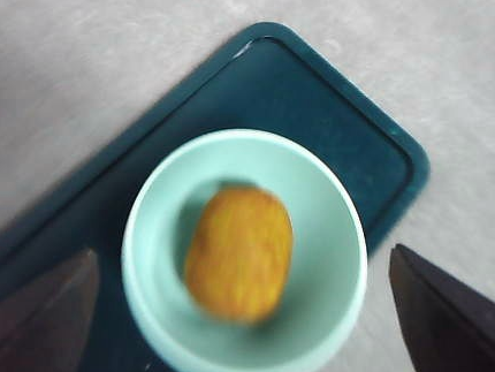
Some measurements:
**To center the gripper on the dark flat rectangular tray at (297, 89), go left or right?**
Right.

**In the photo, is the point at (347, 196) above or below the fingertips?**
Above.

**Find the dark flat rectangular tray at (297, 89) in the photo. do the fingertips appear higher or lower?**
Lower.

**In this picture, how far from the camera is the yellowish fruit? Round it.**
About 27 centimeters.

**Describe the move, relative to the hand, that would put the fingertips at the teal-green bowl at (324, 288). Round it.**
Right 4 centimeters, then down 10 centimeters, then forward 13 centimeters.

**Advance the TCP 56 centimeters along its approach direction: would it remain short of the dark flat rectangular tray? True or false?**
False.

